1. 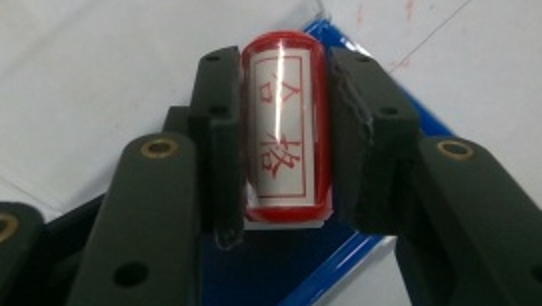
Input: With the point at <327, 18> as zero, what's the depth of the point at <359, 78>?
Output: Roughly -0.086 m
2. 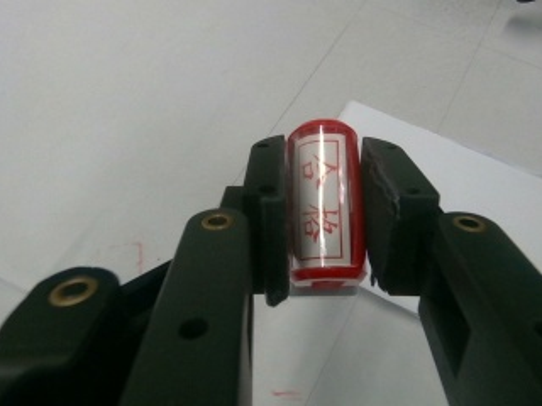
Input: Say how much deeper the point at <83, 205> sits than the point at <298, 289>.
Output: Roughly 0.113 m
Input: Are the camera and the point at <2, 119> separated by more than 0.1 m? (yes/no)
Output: Yes
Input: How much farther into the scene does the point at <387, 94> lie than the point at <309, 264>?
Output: Roughly 0.141 m
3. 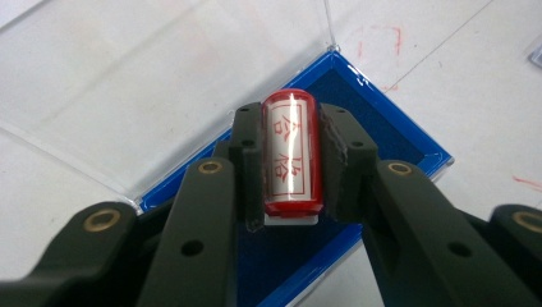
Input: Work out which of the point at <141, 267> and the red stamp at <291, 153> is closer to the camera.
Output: The point at <141, 267>
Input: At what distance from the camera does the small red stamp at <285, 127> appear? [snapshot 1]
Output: Roughly 0.104 m
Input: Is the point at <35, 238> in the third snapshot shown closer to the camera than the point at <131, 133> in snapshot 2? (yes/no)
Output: Yes
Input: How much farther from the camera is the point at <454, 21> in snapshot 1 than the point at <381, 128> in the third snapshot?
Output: 0.057 m
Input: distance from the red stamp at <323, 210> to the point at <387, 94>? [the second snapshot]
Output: Roughly 0.170 m
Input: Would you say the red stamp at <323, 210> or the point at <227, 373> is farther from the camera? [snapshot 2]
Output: The red stamp at <323, 210>
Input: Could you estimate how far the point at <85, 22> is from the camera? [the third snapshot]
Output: Roughly 0.196 m
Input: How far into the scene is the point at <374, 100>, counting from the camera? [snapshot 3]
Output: Roughly 0.143 m
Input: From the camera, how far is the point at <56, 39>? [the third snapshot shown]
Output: Roughly 0.194 m
